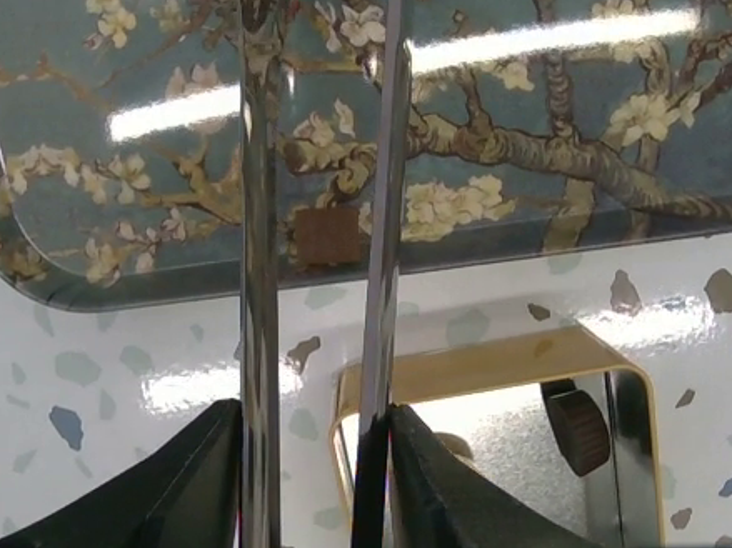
1. If the robot collected items in top-down order as shown in the photo, which of the dark round chocolate at (574, 422) or the brown square chocolate at (327, 237) would be collected earlier?
The brown square chocolate
2. Which vertical rule-of-thirds line is the dark round chocolate at (574, 422) farther from: left or right?
Left
3. Viewing this photo on a small screen that starts at the top and scrolls down, which of the brown square chocolate at (327, 237) or the dark round chocolate at (574, 422) comes into view first?
The brown square chocolate
4. To remove the part of the blossom-print tray at (55, 102) from the shot by discarding one half, left or right, which half goes?
Left
